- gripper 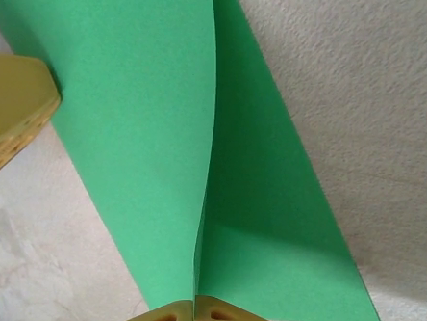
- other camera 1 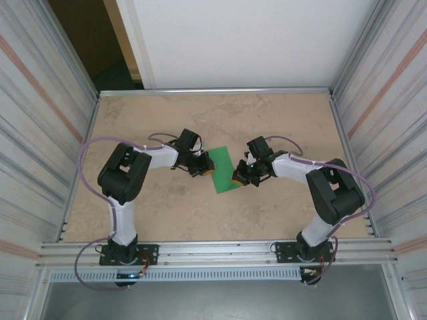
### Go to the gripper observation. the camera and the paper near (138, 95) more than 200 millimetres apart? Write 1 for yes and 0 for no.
0

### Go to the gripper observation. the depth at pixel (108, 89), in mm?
119 millimetres

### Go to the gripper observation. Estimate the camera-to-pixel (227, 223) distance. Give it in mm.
109 millimetres

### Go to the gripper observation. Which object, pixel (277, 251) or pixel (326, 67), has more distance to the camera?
pixel (277, 251)

